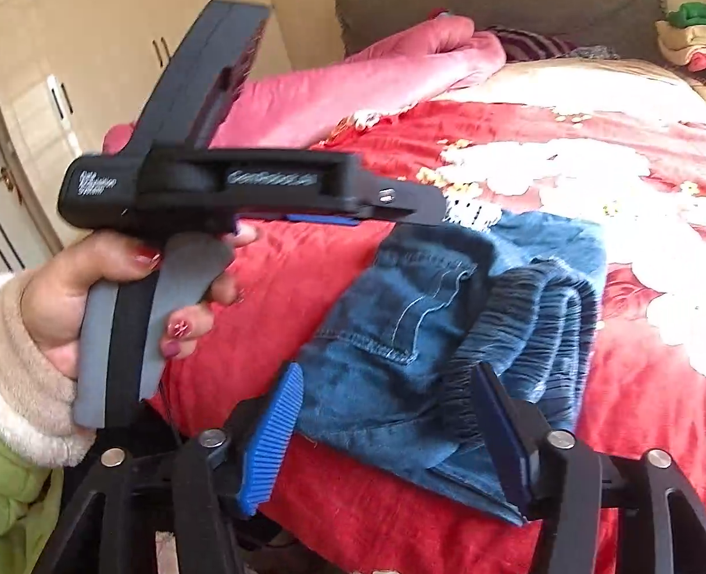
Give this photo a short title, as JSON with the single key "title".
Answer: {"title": "Folded Denim on a Red Floral Bed"}
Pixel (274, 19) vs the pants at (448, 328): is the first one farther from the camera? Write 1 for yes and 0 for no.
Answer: 1
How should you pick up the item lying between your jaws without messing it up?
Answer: Grip several layers together and lift slowly.
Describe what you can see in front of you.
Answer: A folded blue denim garment lies on a bed with a red, floral-patterned cover, and a bunched pink blanket is further back. On the left, a hand with painted nails holds a black and grey gripper device, with pale cabinet doors behind it. Two black jaws with blue pads reach in from the bottom of the view.
